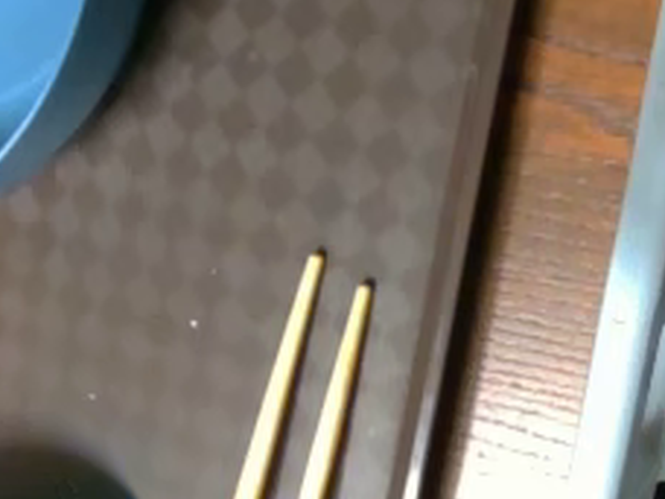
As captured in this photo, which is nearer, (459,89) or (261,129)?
(459,89)

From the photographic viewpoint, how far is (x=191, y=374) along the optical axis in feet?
1.06

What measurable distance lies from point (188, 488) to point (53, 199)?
10.8 cm

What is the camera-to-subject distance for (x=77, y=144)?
1.119ft

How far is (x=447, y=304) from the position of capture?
275 millimetres

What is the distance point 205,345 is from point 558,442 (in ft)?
0.39

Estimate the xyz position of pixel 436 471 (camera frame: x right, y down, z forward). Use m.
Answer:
(0.032, 0.067, 0.285)

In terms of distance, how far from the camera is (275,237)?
0.998 feet

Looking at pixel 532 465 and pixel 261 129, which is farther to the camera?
pixel 261 129

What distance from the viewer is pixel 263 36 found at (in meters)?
0.30

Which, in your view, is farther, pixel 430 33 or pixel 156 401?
pixel 156 401

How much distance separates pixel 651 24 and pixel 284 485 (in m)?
0.18

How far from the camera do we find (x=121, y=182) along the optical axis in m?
0.33

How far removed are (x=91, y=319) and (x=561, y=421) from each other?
166 millimetres

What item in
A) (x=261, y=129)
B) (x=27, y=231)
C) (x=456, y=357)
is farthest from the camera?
(x=27, y=231)

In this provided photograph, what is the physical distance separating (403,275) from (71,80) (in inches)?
4.24

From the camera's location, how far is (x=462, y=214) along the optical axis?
0.886 ft

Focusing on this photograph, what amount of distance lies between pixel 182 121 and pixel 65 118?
0.116ft

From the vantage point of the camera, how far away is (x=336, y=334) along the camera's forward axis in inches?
11.59

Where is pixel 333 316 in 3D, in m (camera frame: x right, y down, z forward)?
(0.002, 0.021, 0.295)

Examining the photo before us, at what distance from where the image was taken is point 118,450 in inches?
13.45

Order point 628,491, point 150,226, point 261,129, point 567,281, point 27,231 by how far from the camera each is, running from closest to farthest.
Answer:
point 628,491
point 567,281
point 261,129
point 150,226
point 27,231

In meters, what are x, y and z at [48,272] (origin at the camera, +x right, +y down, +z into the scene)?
(-0.094, 0.008, 0.351)
